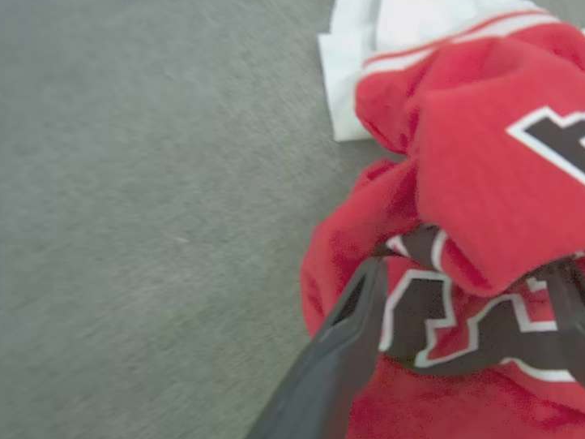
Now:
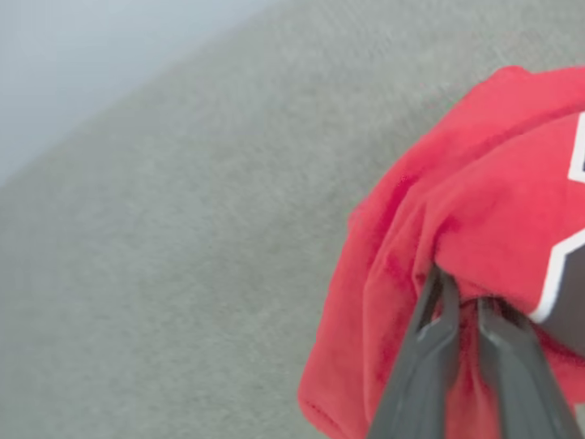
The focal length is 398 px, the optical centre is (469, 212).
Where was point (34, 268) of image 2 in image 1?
out of view
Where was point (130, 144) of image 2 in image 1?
out of view
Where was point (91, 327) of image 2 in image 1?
out of view
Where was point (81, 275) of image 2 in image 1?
out of view
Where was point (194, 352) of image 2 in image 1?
out of view
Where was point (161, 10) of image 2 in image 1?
out of view
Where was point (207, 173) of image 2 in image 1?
out of view
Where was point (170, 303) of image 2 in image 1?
out of view
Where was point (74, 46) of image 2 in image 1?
out of view
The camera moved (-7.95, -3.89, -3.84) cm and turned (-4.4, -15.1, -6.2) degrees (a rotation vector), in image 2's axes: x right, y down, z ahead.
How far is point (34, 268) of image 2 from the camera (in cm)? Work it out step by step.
Same point in image 1: out of view, so can't triangulate
Depth ~ 28.6 cm
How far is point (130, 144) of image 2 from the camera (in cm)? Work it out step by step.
Same point in image 1: out of view, so can't triangulate
Depth ~ 29.2 cm
